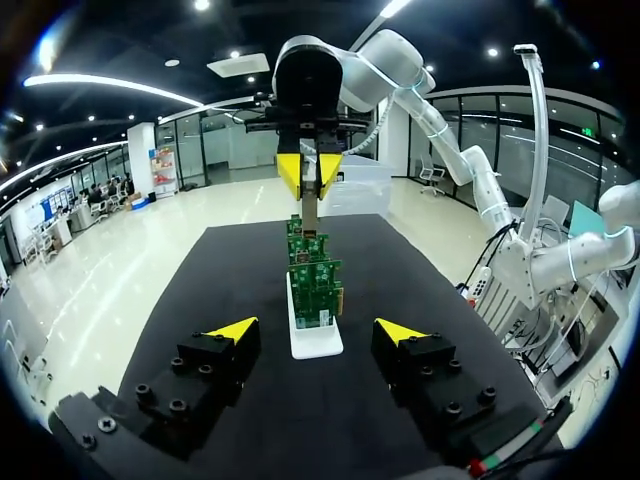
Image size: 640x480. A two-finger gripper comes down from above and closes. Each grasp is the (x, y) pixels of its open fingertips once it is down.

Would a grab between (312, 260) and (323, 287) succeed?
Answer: Yes

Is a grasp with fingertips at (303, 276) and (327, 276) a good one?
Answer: No

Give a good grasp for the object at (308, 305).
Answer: [[282, 276], [347, 272]]

